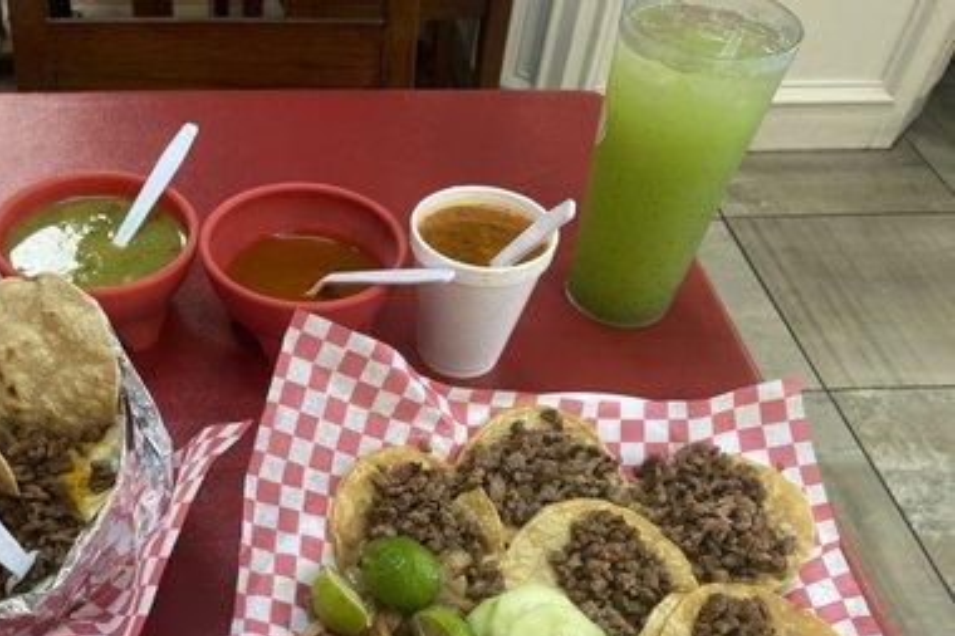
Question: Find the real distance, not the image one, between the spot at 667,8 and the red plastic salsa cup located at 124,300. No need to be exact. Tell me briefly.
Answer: About 36 centimeters, straight-line.

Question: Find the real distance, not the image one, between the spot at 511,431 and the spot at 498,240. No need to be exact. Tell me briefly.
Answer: About 12 centimeters, straight-line.

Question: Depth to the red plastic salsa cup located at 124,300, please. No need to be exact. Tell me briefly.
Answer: 84 centimeters, roughly.

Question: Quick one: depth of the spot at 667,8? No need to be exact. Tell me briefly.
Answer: The depth is 88 centimeters.

